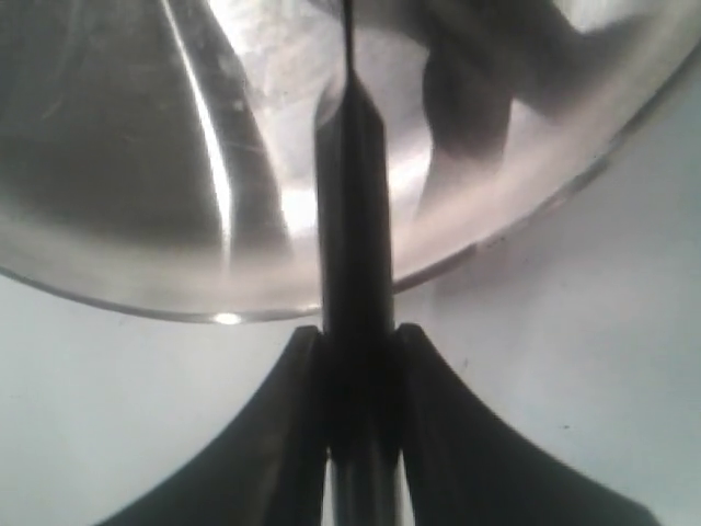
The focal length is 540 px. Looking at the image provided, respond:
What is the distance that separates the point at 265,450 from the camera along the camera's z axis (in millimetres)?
74

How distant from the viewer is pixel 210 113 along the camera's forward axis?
13.2cm

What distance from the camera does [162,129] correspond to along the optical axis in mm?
137

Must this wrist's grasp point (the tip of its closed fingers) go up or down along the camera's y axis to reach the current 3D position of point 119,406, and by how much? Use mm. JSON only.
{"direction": "down", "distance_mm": 26}

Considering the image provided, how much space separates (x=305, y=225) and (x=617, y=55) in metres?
0.08

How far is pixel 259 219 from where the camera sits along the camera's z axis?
0.459ft

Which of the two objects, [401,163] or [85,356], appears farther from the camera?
[85,356]

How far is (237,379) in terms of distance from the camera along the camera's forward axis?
0.17 metres

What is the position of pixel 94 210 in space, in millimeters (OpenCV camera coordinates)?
(-71, -7, 152)

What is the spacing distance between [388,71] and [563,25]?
0.04m

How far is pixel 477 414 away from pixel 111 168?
0.11m

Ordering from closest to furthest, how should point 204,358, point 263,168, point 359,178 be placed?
point 359,178 → point 263,168 → point 204,358

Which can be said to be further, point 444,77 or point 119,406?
point 119,406

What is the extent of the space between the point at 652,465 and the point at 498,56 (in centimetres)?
11.6

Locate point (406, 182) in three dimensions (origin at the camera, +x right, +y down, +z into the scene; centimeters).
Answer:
(1.3, -1.3, 12.5)

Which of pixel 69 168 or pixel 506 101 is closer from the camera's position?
pixel 506 101

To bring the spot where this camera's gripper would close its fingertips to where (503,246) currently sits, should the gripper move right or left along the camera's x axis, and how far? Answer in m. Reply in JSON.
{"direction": "right", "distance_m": 0.035}

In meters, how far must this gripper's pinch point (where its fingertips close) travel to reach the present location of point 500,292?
0.04

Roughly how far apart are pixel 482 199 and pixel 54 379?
0.17 metres

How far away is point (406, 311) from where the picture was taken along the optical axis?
14.5cm

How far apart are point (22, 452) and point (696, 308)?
0.808 ft

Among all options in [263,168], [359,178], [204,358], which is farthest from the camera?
[204,358]

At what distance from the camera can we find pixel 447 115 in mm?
117

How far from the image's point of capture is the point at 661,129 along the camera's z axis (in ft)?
0.36

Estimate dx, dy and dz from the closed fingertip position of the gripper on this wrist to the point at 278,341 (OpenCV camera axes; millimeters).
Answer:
(-23, -3, 42)

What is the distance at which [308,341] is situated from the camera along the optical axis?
0.353 feet

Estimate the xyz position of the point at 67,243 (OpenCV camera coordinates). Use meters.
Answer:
(-0.082, 0.002, 0.158)
